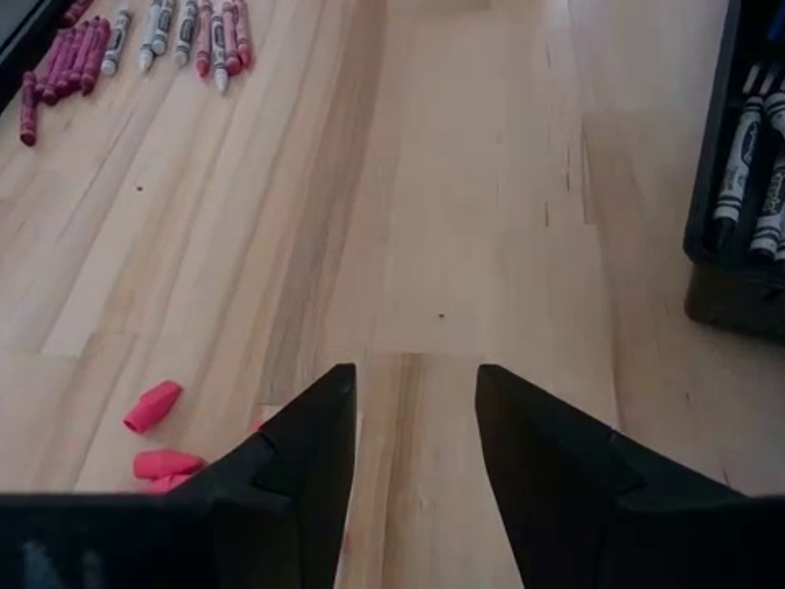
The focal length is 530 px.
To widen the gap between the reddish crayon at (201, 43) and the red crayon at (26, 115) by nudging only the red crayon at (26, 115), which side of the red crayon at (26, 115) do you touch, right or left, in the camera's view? right
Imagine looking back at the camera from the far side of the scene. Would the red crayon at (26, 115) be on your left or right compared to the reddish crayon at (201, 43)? right
